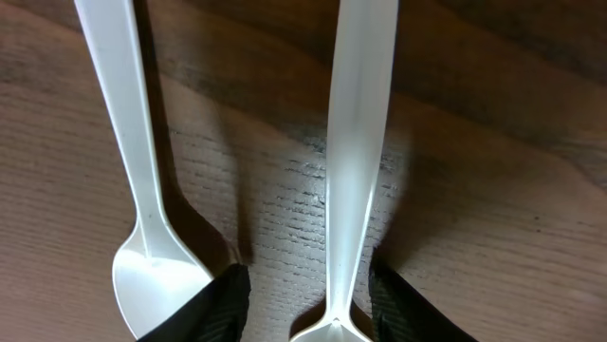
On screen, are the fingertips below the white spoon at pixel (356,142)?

Yes.

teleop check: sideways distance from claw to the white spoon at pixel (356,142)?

0.012 m right, approximately.

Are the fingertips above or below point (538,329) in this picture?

In the picture, the fingertips are above point (538,329).

